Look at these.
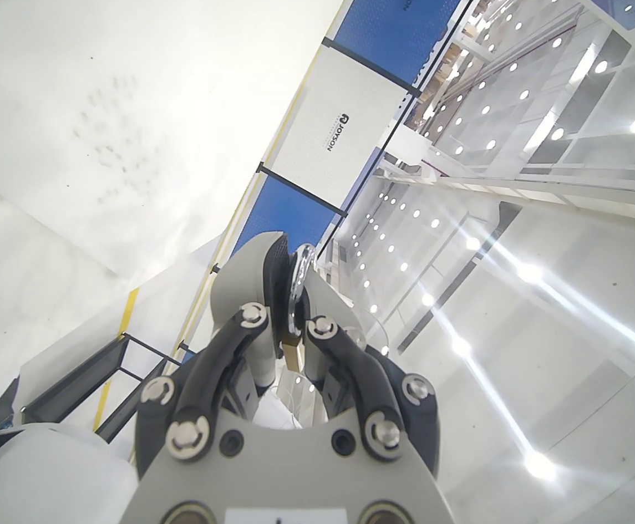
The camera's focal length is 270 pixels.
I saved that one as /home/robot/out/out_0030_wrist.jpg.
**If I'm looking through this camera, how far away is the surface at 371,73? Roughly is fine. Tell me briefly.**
Maybe 2.6 m.

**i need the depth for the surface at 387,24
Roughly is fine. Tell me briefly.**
Maybe 2.5 m.

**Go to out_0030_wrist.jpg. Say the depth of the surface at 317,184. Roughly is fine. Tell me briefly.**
About 3.1 m.

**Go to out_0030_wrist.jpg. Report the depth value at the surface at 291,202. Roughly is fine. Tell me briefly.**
Around 3.2 m.

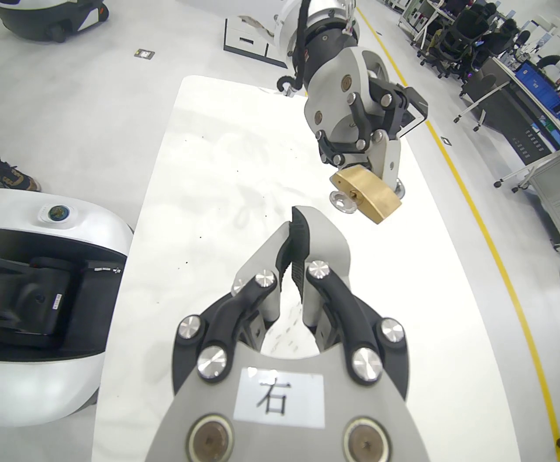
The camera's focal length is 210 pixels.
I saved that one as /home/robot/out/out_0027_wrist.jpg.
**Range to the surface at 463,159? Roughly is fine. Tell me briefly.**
The surface at 463,159 sits about 2.2 m away.

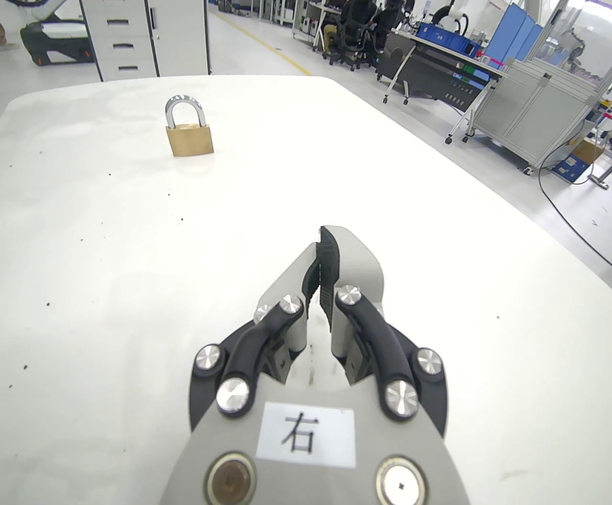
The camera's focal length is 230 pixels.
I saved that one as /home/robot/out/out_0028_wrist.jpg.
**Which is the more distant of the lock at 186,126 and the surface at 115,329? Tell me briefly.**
The lock at 186,126 lies farther out.

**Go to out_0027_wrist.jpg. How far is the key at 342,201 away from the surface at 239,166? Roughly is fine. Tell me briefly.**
Just about 0.3 m.

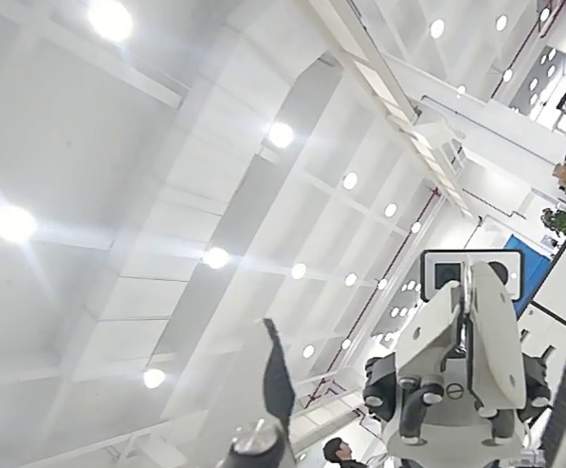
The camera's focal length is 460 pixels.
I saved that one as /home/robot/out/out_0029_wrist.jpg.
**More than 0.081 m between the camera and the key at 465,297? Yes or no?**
yes

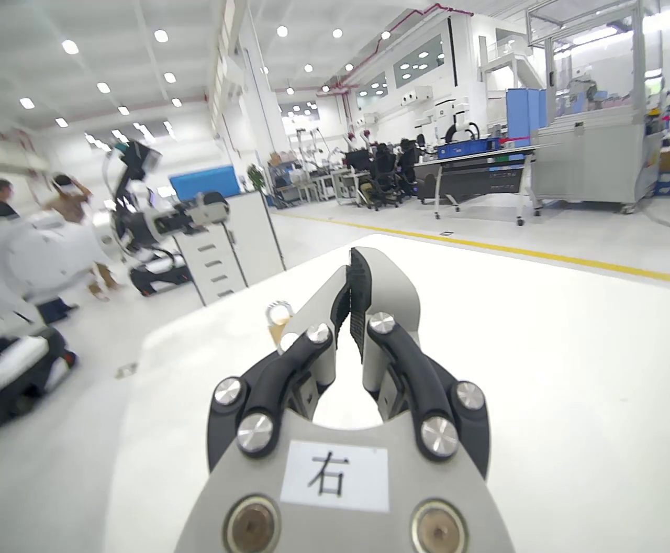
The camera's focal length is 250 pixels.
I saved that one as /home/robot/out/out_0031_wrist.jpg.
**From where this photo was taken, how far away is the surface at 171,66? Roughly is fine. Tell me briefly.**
4.5 m or so.

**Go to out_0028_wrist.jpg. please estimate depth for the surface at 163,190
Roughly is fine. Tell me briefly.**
It's 0.2 m away.

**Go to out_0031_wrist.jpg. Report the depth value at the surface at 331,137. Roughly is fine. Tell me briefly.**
That's 6.6 m.

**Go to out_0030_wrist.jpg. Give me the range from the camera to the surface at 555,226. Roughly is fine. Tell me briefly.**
Estimated at 6.9 m.

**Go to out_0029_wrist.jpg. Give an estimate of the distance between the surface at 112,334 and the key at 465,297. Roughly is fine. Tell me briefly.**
My estimate is 4.2 m.

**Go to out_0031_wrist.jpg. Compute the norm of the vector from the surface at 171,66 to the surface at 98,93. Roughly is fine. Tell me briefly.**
Around 1.7 m, point to point.

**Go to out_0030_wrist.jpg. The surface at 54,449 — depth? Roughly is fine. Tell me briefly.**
Close to 0.3 m.

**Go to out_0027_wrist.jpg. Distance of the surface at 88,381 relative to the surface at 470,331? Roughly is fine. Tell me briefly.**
~0.9 m

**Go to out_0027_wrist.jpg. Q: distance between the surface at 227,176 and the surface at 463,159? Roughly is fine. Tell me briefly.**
2.7 m

